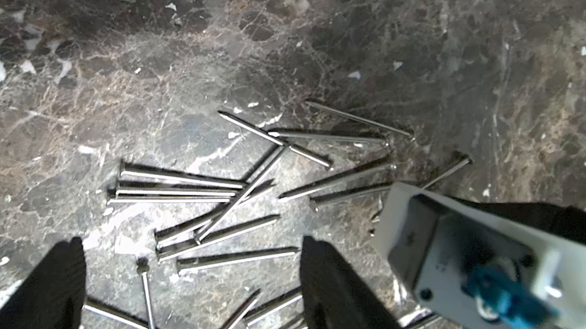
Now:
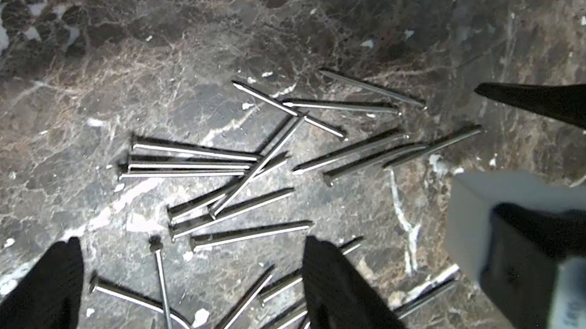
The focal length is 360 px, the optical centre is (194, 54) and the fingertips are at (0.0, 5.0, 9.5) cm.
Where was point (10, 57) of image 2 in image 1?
[7, 89]
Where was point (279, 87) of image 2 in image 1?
[265, 116]
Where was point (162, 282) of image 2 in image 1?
[148, 302]
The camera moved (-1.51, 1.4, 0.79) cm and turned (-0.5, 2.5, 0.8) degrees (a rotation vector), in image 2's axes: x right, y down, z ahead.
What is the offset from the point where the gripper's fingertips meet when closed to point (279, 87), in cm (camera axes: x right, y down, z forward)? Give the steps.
In image 1: (265, 116)
Lens distortion: small
Without the rotation = (265, 116) rotated by (0.5, -2.5, -0.8) degrees = (250, 111)
Disparity in x = 250 - 279 = -29 px
Pixels from centre = 250 - 194 = 56 px
Depth = (focal length · move right - pixels from centre · move ahead) / disparity = (360 · (-1.51) - 56 · 0.79) / (-29) = (-543.6 - 44.24) / (-29) = -587.84 / (-29) = 20.3 cm
Right of the camera ≈ 4.8 cm
Down from the camera ≈ 1.7 cm
From the fingertips = (right, down, depth) - fingertips = (4.8, 1.7, 20.3) - (0.0, 5.0, 9.5) = (4.8, -3.3, 10.8) cm
Between the fingers? no
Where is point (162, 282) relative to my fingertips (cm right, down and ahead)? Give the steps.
In image 1: (148, 302)
Lens distortion: small
Without the rotation = (148, 302) rotated by (0.5, -2.5, -0.8) degrees = (136, 300)
Disparity in x = 136 - 162 = -26 px
Pixels from centre = 136 - 194 = -58 px
Depth = (focal length · move right - pixels from centre · move ahead) / disparity = (360 · (-1.51) - (-58) · 0.79) / (-26) = (-543.6 - (-45.82)) / (-26) = -497.78 / (-26) = 19.1 cm
Right of the camera ≈ -1.7 cm
Down from the camera ≈ 11.3 cm
From the fingertips = (right, down, depth) - fingertips = (-1.7, 11.3, 19.1) - (0.0, 5.0, 9.5) = (-1.7, 6.3, 9.6) cm
Between the fingers? no
